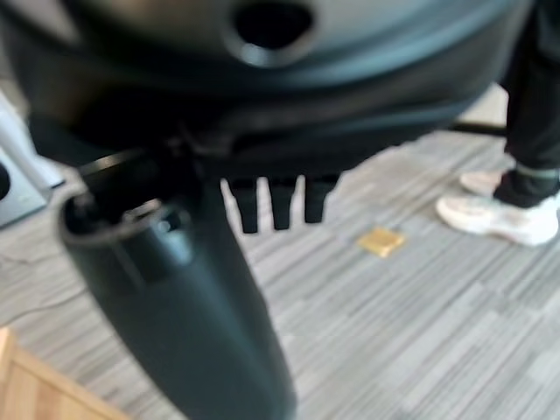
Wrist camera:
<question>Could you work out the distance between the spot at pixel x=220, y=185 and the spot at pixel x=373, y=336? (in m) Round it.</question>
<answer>approximately 0.66m</answer>
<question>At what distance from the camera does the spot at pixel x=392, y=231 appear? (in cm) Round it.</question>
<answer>approximately 84cm</answer>
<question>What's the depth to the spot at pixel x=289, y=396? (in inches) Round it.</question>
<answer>approximately 4in</answer>
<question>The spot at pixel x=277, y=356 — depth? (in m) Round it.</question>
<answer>approximately 0.09m</answer>
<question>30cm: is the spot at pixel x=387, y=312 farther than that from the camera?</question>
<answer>yes</answer>
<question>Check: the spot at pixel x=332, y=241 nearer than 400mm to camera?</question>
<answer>no</answer>
